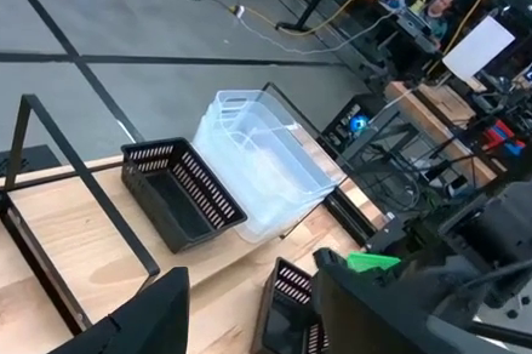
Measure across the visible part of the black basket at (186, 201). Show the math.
Physical size ≈ 10.4 cm
Edges: (144, 210), (207, 167)
Apparent size = √((207 − 144)² + (210 − 167)²) = 76 px
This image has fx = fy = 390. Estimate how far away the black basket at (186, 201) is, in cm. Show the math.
Distance from the camera = focal length × physical size / apparent size = 390 × 10.4 / 76 = 53.4 cm
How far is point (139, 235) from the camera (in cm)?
49.1
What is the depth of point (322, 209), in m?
0.850
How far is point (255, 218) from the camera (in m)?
0.558
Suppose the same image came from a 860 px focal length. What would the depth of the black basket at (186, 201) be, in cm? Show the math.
Distance from the camera = focal length × physical size / apparent size = 860 × 10.4 / 76 = 117.7 cm
